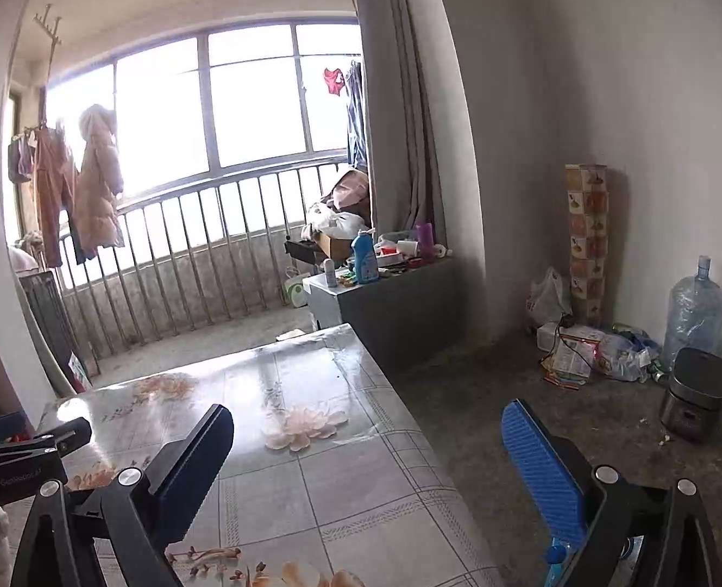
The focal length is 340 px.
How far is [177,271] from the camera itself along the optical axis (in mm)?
2210

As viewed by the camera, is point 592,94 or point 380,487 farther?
point 592,94

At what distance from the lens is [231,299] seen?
2.41 meters

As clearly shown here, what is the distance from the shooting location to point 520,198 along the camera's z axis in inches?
52.74

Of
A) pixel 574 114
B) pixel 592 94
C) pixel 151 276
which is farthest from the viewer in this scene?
pixel 151 276

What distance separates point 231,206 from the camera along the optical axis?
7.432ft

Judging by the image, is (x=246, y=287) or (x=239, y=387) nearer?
(x=239, y=387)

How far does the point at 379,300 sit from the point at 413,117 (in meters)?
0.91

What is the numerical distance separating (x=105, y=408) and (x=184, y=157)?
227.9 centimetres

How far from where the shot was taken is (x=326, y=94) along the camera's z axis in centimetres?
246.9

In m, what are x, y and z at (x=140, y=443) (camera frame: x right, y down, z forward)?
(-0.325, 0.213, 0.377)

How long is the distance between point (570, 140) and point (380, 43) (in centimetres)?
103.5

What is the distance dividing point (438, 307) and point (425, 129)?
2.791 feet

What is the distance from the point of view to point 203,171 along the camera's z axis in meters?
2.25

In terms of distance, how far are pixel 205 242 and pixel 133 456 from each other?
2156 mm

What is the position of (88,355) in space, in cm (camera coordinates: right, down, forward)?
(-191.3, 39.3, 174.2)

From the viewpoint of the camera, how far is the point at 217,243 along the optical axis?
2.28 metres

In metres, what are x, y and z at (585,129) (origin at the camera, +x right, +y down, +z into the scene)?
(1.063, -0.809, 1.195)

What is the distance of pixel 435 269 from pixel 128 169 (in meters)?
2.33

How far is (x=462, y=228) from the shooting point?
56.89 inches

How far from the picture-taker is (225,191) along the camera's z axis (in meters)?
2.23

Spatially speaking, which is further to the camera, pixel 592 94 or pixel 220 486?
pixel 592 94

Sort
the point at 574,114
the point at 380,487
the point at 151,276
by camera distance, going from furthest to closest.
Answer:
the point at 151,276
the point at 574,114
the point at 380,487
